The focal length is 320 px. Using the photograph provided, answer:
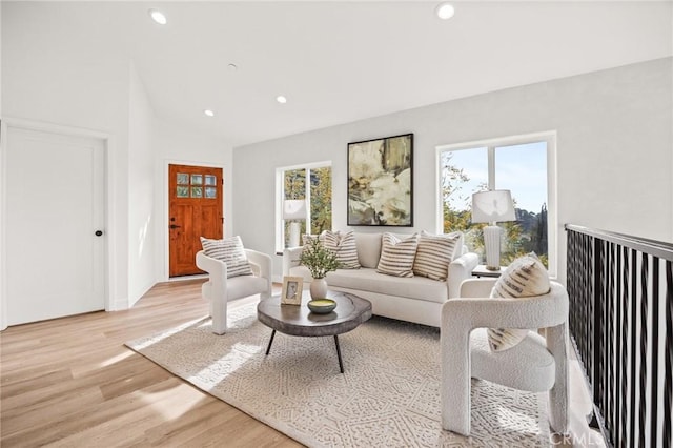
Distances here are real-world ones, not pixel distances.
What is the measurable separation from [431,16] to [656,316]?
267cm

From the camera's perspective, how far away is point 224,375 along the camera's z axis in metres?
2.26

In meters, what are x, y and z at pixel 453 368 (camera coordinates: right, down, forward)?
(0.58, 0.72, 1.61)

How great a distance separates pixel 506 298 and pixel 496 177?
2.48 m

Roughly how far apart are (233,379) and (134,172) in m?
3.31

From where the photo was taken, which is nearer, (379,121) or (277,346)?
(277,346)

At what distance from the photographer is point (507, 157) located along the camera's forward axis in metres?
3.61

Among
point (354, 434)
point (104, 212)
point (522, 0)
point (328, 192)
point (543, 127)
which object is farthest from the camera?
point (328, 192)

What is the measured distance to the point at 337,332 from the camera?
2176mm

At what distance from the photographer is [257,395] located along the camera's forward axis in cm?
201

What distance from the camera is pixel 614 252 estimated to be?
1.66 metres

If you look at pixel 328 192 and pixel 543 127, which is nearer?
pixel 543 127

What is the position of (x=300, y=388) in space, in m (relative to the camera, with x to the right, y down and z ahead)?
(-0.23, 1.06, 2.10)

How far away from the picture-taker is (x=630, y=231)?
2889mm

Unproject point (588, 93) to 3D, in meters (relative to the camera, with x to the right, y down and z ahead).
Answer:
(2.38, -1.24, 3.06)

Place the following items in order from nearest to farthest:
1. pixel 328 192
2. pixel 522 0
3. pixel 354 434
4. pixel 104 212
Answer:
1. pixel 354 434
2. pixel 522 0
3. pixel 104 212
4. pixel 328 192

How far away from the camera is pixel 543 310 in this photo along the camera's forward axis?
1.47 metres

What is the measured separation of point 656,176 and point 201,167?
632 cm

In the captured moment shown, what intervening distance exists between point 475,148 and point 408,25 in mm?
1619

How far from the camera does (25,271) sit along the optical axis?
3377 mm

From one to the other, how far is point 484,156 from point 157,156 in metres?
5.15

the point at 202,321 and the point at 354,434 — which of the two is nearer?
the point at 354,434

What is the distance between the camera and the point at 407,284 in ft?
10.3
